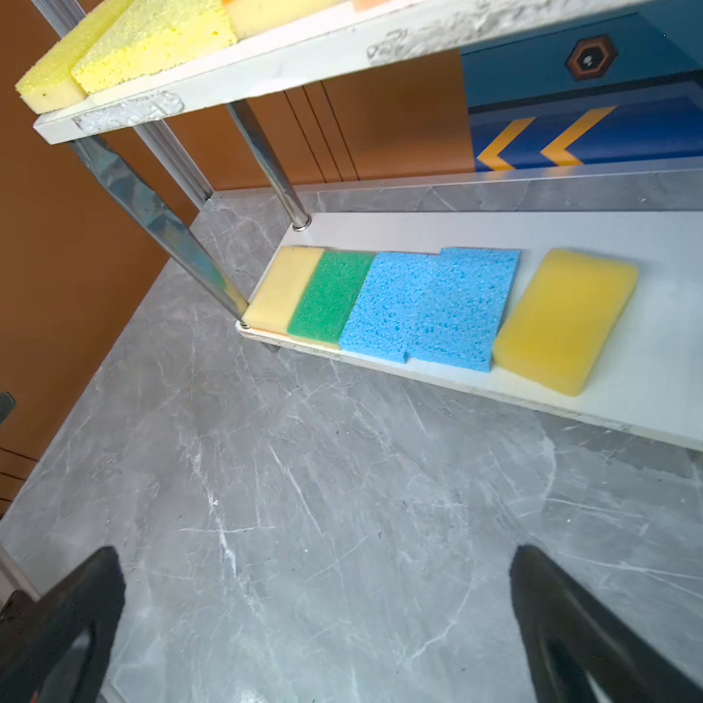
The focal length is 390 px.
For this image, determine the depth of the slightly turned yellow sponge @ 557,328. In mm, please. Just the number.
315
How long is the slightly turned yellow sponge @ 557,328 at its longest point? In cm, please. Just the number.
11.3
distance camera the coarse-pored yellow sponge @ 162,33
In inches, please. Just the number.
8.1
